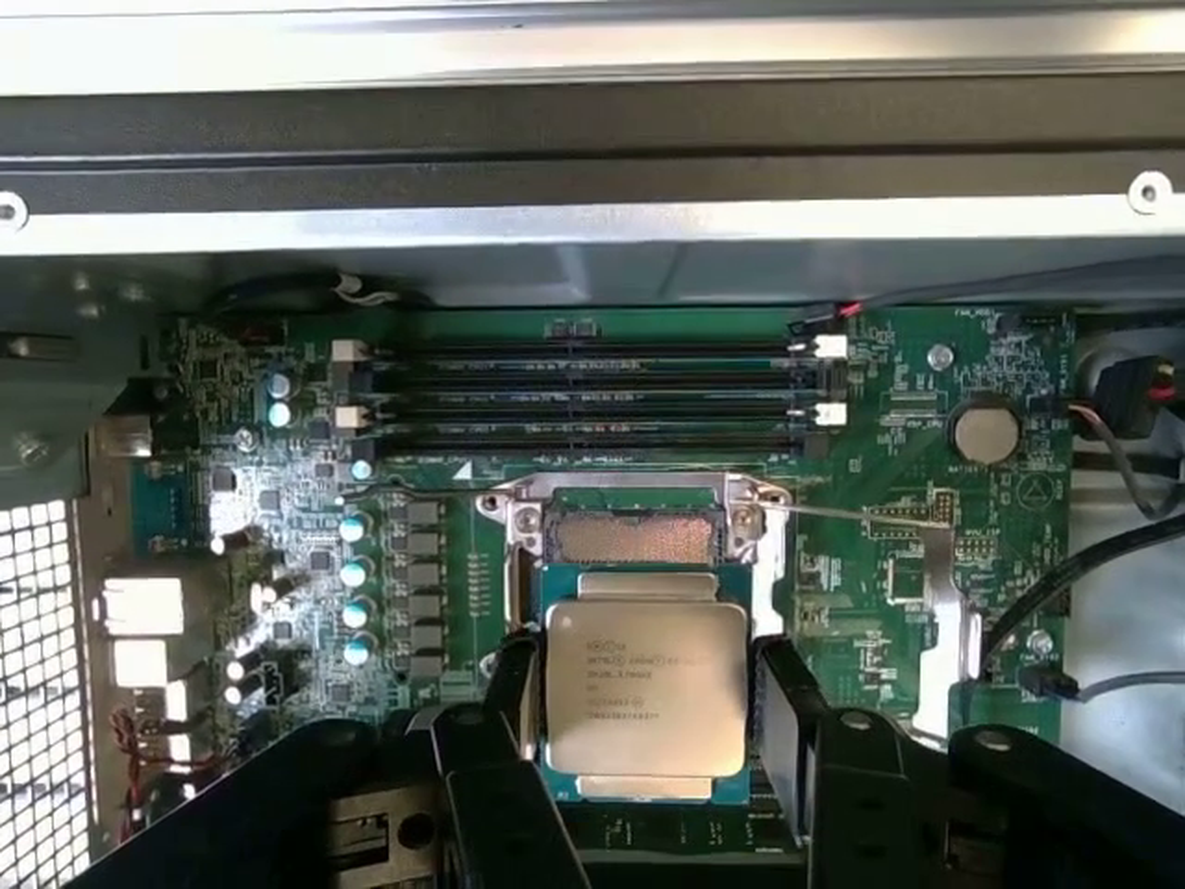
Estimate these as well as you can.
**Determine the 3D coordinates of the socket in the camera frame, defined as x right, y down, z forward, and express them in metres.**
(0.016, 0.028, 0.238)

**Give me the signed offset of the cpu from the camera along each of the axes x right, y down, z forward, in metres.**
(0.010, 0.046, 0.142)

